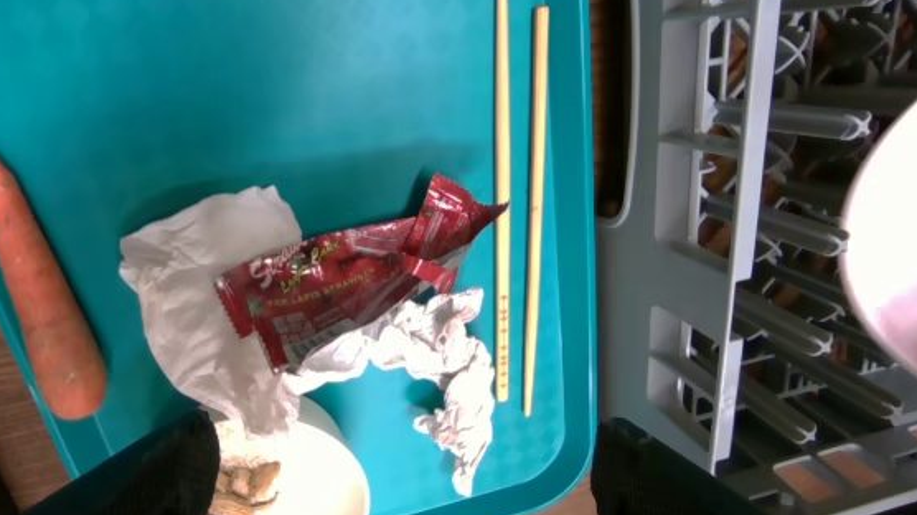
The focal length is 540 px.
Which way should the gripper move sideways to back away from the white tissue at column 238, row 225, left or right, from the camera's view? Right.
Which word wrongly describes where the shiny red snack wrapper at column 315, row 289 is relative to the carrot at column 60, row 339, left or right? Left.
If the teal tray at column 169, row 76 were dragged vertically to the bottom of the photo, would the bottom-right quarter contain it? No.
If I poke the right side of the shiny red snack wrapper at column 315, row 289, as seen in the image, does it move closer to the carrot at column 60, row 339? Yes.
